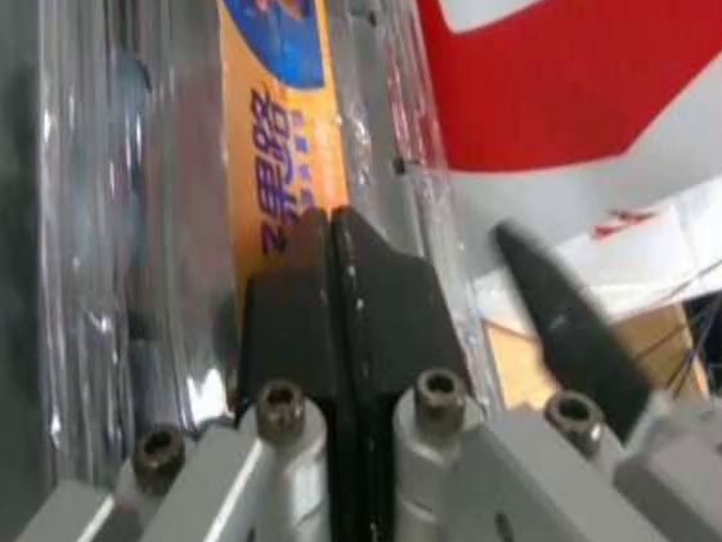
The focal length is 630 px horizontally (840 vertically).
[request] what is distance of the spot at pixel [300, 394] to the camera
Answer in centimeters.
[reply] About 9.9 centimeters.
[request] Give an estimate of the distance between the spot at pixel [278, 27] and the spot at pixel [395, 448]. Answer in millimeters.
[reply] About 91 millimeters.
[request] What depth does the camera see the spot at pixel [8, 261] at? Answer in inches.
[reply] About 4.4 inches.
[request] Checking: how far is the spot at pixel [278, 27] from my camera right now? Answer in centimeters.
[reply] About 15.7 centimeters.
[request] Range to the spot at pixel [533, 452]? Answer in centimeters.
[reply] About 8.5 centimeters.
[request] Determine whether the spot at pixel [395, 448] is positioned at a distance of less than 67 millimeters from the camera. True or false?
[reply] False.
